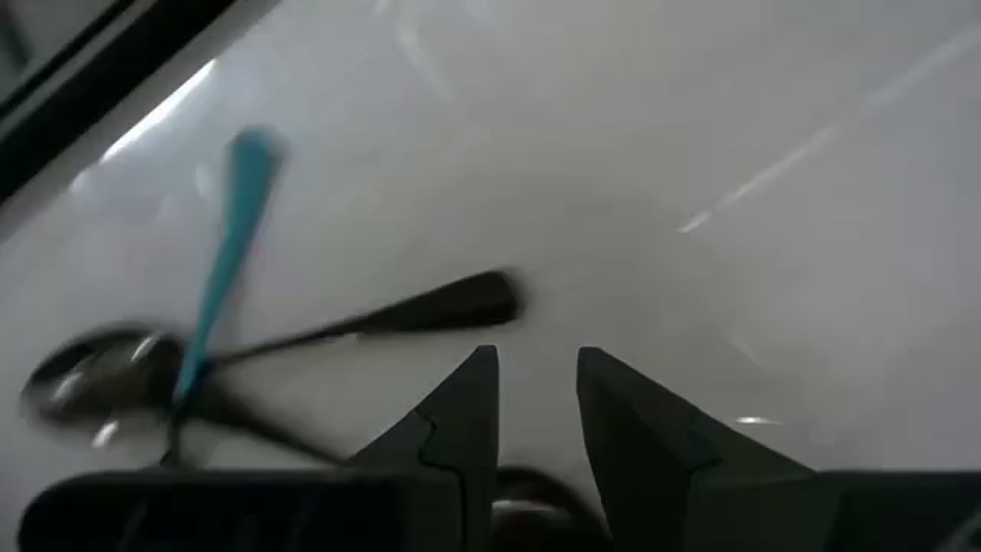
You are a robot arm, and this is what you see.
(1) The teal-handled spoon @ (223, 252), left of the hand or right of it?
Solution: left
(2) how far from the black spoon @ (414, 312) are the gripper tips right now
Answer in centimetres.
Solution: 6.7
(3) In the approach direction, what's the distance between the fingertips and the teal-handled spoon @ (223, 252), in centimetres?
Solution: 8.0
